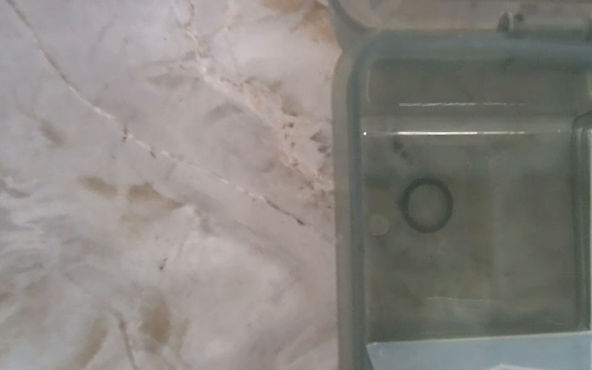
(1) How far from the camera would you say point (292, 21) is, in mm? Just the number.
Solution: 117
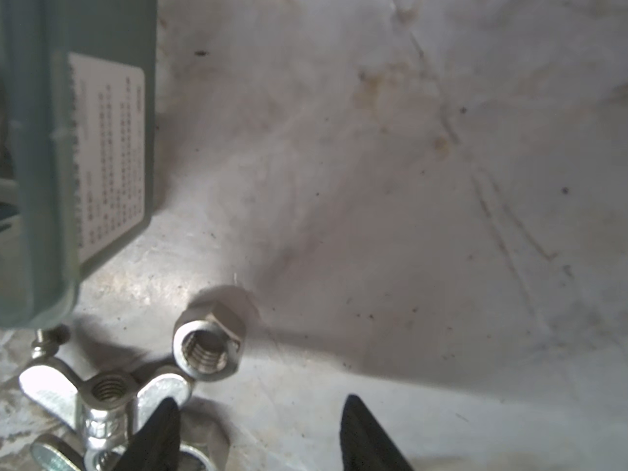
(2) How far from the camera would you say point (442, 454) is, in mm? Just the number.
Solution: 122
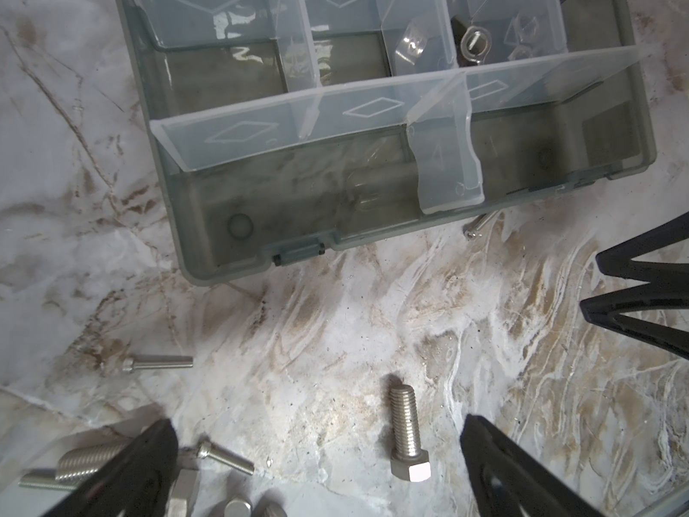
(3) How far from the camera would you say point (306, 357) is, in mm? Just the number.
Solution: 183
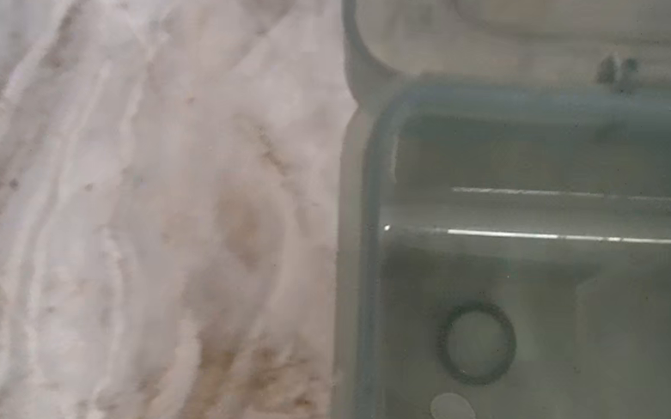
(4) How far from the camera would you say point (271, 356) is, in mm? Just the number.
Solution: 113
